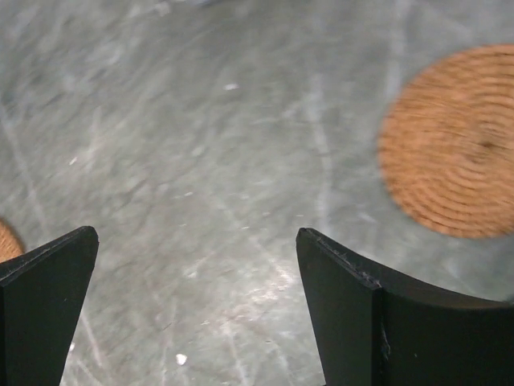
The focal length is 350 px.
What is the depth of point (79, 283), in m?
0.127
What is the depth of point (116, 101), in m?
0.250
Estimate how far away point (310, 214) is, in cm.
23.2
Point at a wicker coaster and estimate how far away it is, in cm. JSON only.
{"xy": [462, 140], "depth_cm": 19.7}
